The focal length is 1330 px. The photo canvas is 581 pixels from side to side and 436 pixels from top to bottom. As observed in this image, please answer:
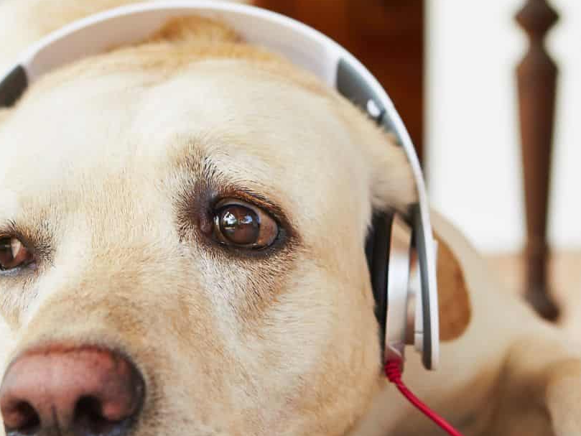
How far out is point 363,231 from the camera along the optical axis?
149 centimetres

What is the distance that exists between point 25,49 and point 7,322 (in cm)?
50

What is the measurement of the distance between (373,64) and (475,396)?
575cm

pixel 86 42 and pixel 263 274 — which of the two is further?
pixel 86 42

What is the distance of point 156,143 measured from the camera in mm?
1349

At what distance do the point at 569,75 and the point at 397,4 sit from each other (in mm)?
2776

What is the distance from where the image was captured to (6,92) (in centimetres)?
164

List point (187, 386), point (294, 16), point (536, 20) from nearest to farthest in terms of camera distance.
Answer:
point (187, 386)
point (536, 20)
point (294, 16)

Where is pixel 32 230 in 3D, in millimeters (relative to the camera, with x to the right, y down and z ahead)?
(-262, 12, 1351)

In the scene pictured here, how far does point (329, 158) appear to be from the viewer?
4.78 ft

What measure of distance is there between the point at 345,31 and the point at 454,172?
207cm

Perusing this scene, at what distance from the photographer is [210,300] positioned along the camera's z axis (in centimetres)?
127

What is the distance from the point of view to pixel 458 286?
1.62 metres

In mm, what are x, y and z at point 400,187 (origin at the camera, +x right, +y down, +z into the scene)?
(127, -35, 1546)

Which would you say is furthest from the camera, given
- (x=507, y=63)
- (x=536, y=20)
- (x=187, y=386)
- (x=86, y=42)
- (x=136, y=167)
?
(x=507, y=63)

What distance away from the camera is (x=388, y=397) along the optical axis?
1648mm

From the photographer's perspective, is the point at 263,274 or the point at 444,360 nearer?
the point at 263,274

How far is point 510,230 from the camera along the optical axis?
5.21 metres

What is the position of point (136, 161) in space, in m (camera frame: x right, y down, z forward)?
(-0.16, -0.06, 1.34)

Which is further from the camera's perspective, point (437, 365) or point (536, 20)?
point (536, 20)

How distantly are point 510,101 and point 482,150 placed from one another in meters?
0.29

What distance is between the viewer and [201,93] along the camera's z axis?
143 cm

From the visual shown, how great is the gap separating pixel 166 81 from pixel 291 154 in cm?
18
